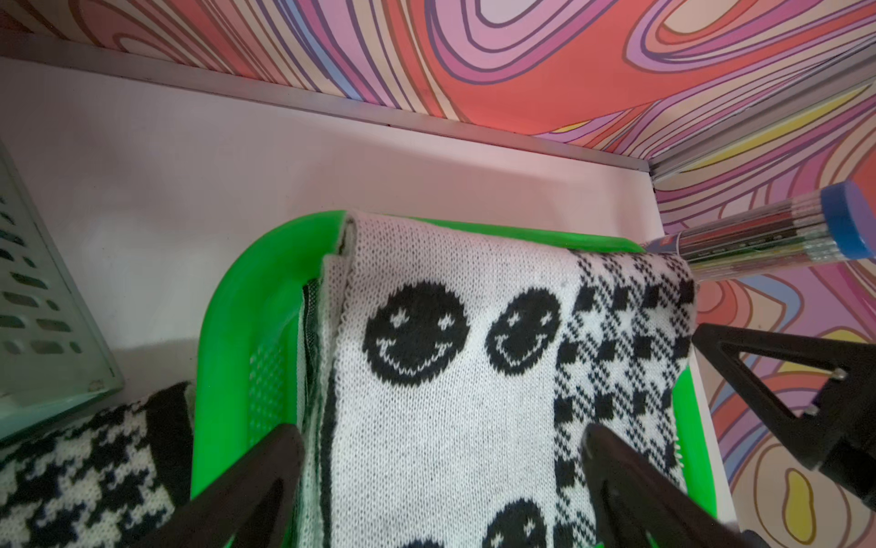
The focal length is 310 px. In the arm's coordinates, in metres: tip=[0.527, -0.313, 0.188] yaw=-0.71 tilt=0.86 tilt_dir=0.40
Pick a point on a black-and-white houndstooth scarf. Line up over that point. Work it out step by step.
Black-and-white houndstooth scarf: pixel (96, 482)
Spot straight below the gripper: (369, 410)
Gap right in the picture ≈ -0.115 m
Gap up in the picture ≈ -0.027 m
Picture right, in the arm's axes = (cos(yaw), sin(yaw)) = (cos(-0.71), sin(-0.71)) = (0.758, -0.652)
Picture up, in the arm's axes = (-sin(yaw), cos(yaw)) = (0.652, 0.758)
Move = gap right · picture right + gap up · picture up = -0.115 · (0.758, -0.652) + (-0.027) · (0.652, 0.758) = (-0.105, 0.055) m
New position = tip + move = (0.527, -0.313) + (-0.105, 0.055) = (0.422, -0.258) m
Length of the move = √((-0.105)² + 0.055²) = 0.119 m
Lined up before the move (within 0.02 m)? 0.119 ≥ 0.02, so no
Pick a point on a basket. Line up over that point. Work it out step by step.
Basket: pixel (247, 375)
Spot straight below the gripper: (369, 410)
Gap right in the picture ≈ -0.059 m
Gap up in the picture ≈ 0.018 m
Picture right, in the arm's axes = (cos(yaw), sin(yaw)) = (cos(-0.71), sin(-0.71)) = (0.758, -0.652)
Picture up, in the arm's axes = (-sin(yaw), cos(yaw)) = (0.652, 0.758)
Move = gap right · picture right + gap up · picture up = -0.059 · (0.758, -0.652) + 0.018 · (0.652, 0.758) = (-0.033, 0.052) m
New position = tip + move = (0.527, -0.313) + (-0.033, 0.052) = (0.494, -0.261) m
Length of the move = √((-0.033)² + 0.052²) = 0.062 m
Lined up before the move (within 0.02 m)? 0.062 ≥ 0.02, so no
